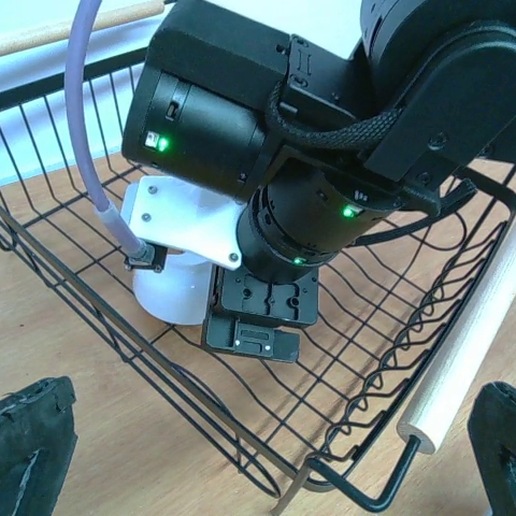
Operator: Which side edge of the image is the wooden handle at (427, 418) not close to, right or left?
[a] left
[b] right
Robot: [a] left
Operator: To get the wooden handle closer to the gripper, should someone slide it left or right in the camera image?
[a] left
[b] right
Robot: [a] left
